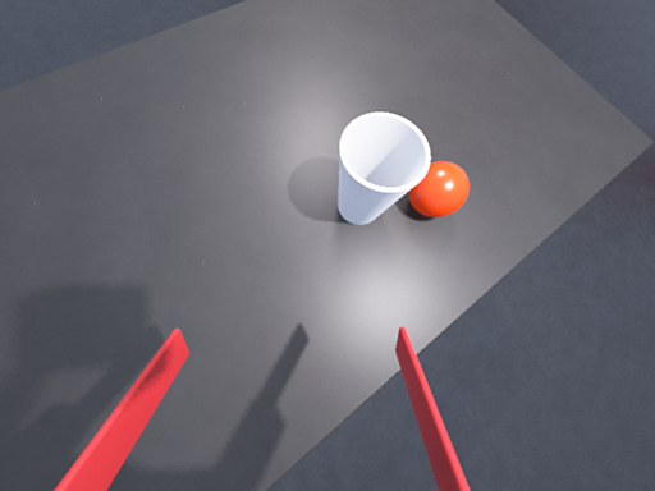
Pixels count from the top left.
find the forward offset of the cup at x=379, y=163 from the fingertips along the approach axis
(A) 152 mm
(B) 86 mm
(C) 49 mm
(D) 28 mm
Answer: (A)
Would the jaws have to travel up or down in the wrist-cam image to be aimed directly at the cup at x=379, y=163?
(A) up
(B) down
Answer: (A)
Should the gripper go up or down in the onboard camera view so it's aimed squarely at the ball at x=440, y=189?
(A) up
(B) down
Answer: (A)
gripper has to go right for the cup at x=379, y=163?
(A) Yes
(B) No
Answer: (A)
